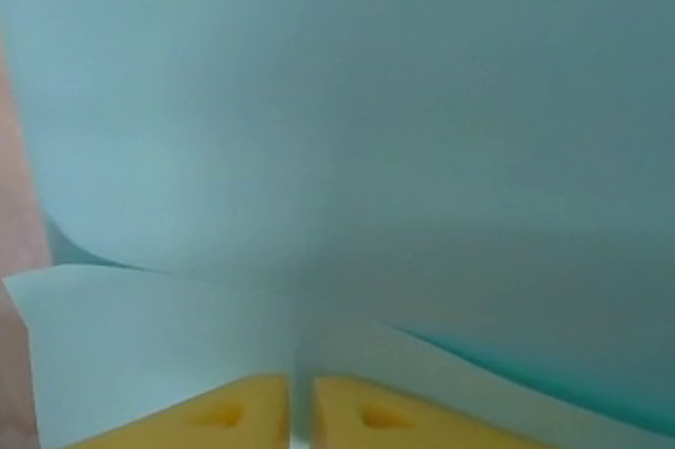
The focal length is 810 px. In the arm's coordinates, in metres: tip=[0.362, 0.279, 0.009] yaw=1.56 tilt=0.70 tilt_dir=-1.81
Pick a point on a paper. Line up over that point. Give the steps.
Paper: at (130, 344)
Going straight down, the gripper lands at: (316, 405)
Error right in the image ~ -0.032 m
Error up in the image ~ -0.004 m
Image right, in the arm's axes = (cos(yaw), sin(yaw)) = (cos(1.56), sin(1.56)) = (0.011, 1.000)
Image up, in the arm's axes = (-sin(yaw), cos(yaw)) = (-1.000, 0.011)
Move = error right * image right + error up * image up = -0.032 * (0.011, 1.000) + (-0.004) * (-1.000, 0.011) = (0.004, -0.032) m
Target = tip + move = (0.362, 0.279) + (0.004, -0.032) = (0.366, 0.247) m
Length of the move = sqrt(0.004**2 + (-0.032)**2) = 0.032 m
Lined up already (within 0.02 m)? 0.032 >= 0.02, so no
